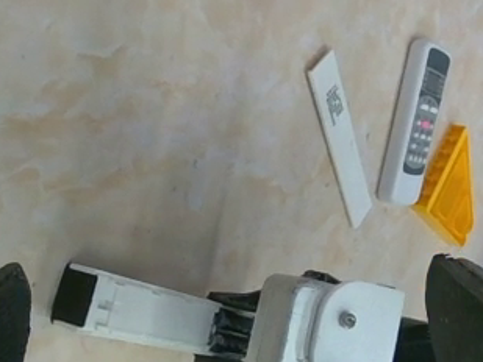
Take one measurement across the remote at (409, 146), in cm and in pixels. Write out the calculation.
Real size ~ 13.1 cm
Opposite edges: (396, 204), (432, 44)
Size in the image = sqrt((432 - 396)**2 + (204 - 44)**2) = 164 px
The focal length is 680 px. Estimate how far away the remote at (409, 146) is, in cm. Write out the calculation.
Depth = focal length * real size / size in the image = 680 * 13.1 / 164 = 54.3 cm
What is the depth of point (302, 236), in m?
0.476
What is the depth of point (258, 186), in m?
0.421
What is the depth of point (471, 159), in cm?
71.0
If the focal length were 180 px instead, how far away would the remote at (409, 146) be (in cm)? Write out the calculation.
Depth = focal length * real size / size in the image = 180 * 13.1 / 164 = 14.4 cm
